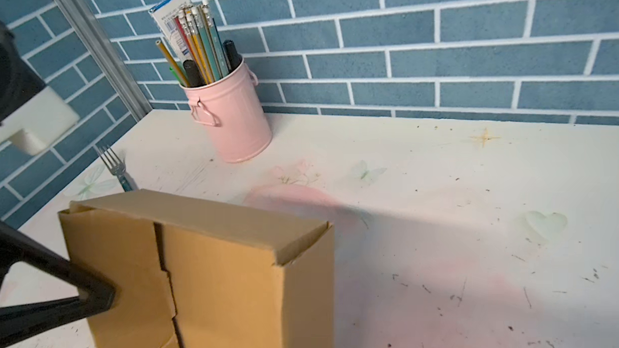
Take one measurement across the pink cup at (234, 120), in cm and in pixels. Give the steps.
Real size ≈ 11.2 cm
Opposite edges: (217, 81), (251, 158)
Apparent size = √((251 − 217)² + (158 − 81)²) = 84 px
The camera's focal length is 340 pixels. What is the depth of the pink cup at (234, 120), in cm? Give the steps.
Distance = focal length × real size ÷ apparent size = 340 × 11.2 ÷ 84 = 45.3 cm
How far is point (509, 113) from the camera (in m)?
0.434
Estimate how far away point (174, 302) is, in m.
0.266
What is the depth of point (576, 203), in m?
0.331
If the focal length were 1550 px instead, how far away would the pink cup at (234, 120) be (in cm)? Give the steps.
Distance = focal length × real size ÷ apparent size = 1550 × 11.2 ÷ 84 = 206.7 cm
